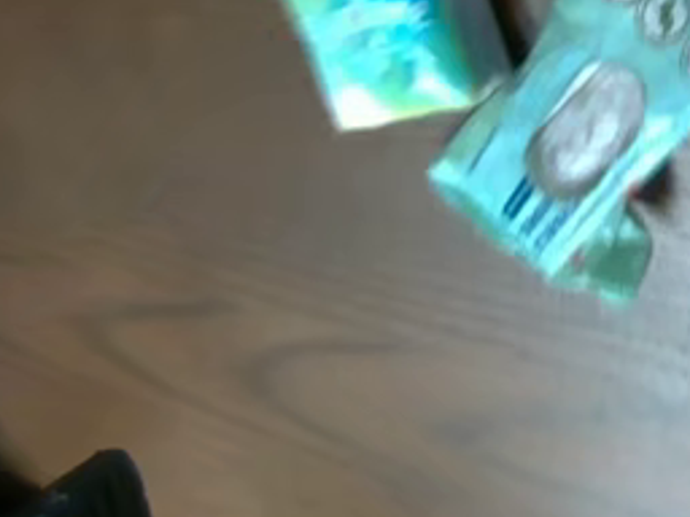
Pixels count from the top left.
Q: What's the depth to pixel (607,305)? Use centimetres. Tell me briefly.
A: Along the camera's viewing axis, pixel (607,305) is 28.4 centimetres out.
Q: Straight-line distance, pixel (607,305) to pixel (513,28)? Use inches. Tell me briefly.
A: Going straight from pixel (607,305) to pixel (513,28) covers 3.9 inches.
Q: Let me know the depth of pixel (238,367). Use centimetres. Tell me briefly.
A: Pixel (238,367) lies at roughly 41.0 centimetres from the camera.
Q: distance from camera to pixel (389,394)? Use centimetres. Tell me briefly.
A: Measured from the camera, pixel (389,394) is 36.7 centimetres away.
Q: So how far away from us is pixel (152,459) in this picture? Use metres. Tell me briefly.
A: From the viewpoint of this photo, pixel (152,459) is 0.494 metres away.
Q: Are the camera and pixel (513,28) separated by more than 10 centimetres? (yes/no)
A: Yes
